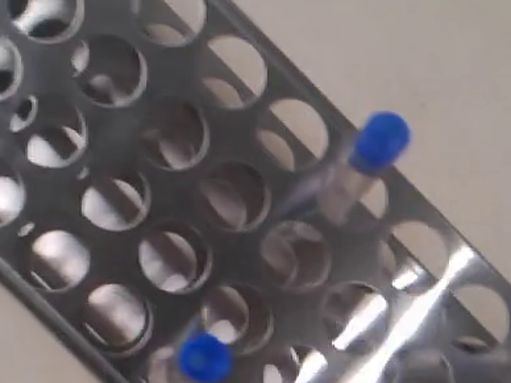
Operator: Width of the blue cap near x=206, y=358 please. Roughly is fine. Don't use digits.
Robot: Fourteen millimetres
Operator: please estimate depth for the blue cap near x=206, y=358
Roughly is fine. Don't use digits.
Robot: One hundred fifty-seven millimetres
